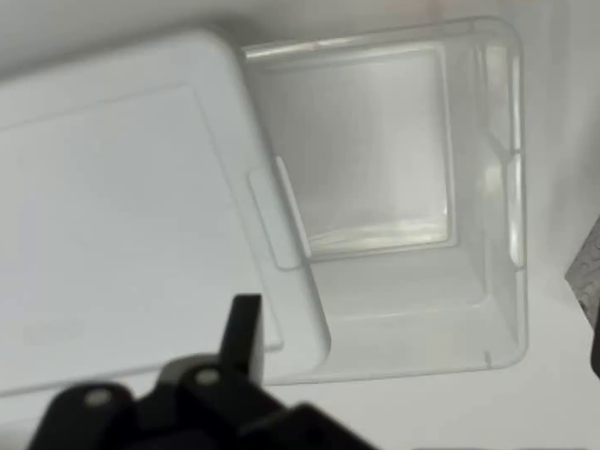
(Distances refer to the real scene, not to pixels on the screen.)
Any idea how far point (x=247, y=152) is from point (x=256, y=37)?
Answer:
0.135m
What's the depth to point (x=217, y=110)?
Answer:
0.308m
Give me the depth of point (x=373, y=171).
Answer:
0.442m
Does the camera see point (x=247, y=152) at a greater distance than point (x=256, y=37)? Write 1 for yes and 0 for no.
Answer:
0
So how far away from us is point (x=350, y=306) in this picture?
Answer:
0.490m
